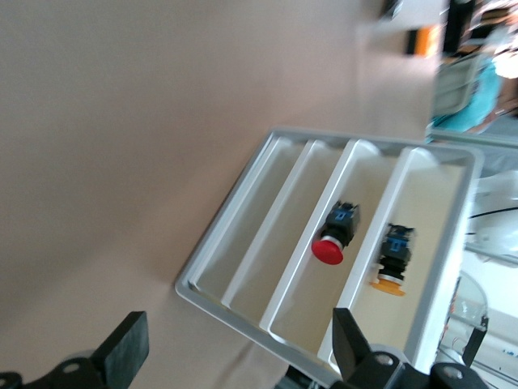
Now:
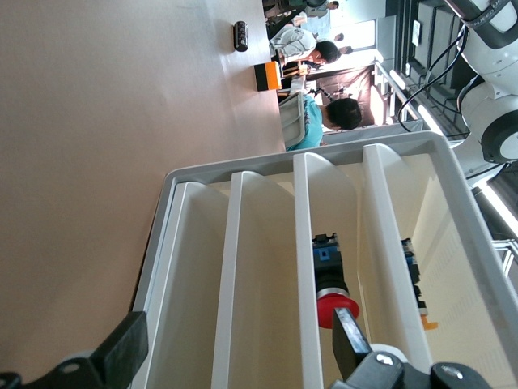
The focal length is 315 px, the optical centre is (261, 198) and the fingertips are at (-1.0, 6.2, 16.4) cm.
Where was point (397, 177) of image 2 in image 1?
[425, 179]
